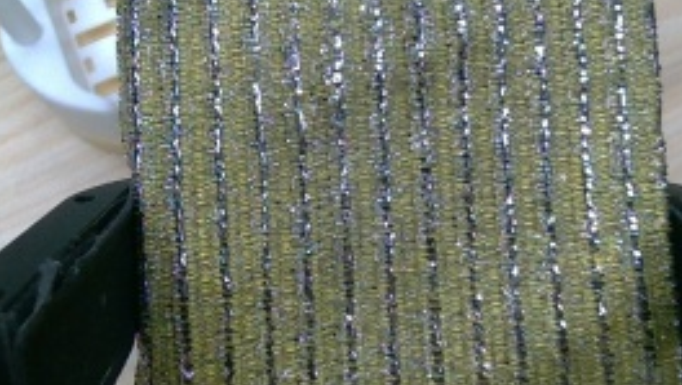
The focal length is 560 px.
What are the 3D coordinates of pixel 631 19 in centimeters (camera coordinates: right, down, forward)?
(4.3, -2.6, 8.2)

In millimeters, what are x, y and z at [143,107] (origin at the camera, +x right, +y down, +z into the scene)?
(-29, -12, 82)

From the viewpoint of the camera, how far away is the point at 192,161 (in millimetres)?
82

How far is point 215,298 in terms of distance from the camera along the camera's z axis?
0.267ft

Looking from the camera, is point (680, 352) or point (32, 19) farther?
point (32, 19)

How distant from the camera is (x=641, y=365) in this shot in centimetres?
7.9

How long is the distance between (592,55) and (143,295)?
7.5cm

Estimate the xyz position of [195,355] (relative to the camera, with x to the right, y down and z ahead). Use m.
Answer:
(-0.021, 0.023, 0.081)

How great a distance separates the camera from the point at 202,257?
0.268 feet

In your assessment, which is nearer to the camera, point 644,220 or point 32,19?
point 644,220

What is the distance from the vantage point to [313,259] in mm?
81

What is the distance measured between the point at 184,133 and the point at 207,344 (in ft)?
0.10

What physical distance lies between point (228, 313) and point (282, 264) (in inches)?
0.41

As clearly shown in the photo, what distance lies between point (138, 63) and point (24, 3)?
0.07 meters

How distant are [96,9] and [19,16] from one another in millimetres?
30

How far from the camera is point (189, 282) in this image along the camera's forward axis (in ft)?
0.27

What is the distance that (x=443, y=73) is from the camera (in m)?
0.08

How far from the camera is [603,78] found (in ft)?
0.27

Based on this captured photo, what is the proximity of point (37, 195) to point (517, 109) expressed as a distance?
0.434ft

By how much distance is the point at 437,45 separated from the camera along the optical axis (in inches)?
3.18
